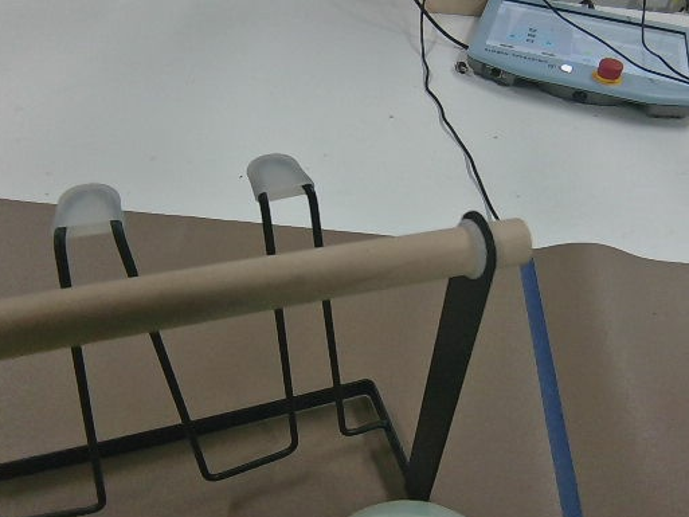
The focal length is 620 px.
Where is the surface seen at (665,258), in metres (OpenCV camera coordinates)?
(0.308, 0.000, 0.584)

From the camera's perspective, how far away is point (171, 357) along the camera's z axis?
0.351 m

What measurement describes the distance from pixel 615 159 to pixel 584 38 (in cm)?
23.7

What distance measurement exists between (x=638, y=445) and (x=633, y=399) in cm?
2.9

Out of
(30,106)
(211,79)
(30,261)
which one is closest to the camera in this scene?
(30,261)

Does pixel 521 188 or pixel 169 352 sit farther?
pixel 521 188

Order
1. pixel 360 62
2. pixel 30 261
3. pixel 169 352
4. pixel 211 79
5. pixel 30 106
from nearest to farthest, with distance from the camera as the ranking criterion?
pixel 169 352, pixel 30 261, pixel 30 106, pixel 211 79, pixel 360 62

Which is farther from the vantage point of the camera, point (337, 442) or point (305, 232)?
point (305, 232)

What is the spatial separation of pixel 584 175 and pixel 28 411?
1.875ft

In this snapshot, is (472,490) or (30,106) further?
(30,106)

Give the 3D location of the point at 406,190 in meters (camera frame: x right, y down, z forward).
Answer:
(0.063, -0.070, 0.633)

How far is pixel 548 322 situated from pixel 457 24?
65.4 centimetres

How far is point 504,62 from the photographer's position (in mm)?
772

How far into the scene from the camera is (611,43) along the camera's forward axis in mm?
828

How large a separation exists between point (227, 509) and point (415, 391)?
115mm

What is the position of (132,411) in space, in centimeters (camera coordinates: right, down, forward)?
(-10.8, 7.8, 32.5)

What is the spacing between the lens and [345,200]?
616 millimetres

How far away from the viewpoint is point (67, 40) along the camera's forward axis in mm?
808

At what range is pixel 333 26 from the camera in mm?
881

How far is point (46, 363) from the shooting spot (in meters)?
0.343

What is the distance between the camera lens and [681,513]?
11.81 inches

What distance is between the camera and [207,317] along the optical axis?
157 millimetres

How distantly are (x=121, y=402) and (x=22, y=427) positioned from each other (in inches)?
1.83
